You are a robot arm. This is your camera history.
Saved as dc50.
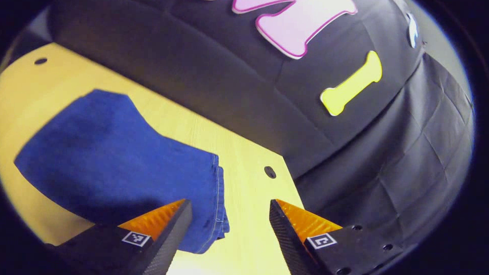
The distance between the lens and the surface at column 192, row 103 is 16.8 inches.
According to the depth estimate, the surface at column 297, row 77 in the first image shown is 14.5 inches from the camera.
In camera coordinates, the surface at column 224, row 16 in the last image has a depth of 9.1 inches.
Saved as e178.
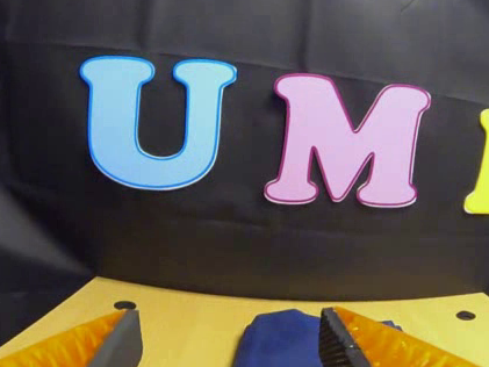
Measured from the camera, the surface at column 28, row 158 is 31.9 inches away.
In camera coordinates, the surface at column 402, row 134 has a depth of 30.5 inches.
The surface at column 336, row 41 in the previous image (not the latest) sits 11.0 inches from the camera.
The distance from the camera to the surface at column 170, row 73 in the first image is 13.2 inches.
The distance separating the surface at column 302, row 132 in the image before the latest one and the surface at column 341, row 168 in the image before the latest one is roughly 14.0 inches.
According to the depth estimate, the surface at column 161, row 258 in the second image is 35.7 inches from the camera.
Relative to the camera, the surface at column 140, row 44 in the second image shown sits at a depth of 28.6 inches.
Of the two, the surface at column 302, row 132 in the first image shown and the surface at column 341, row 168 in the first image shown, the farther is the surface at column 341, row 168 in the first image shown.
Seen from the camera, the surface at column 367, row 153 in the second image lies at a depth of 31.0 inches.
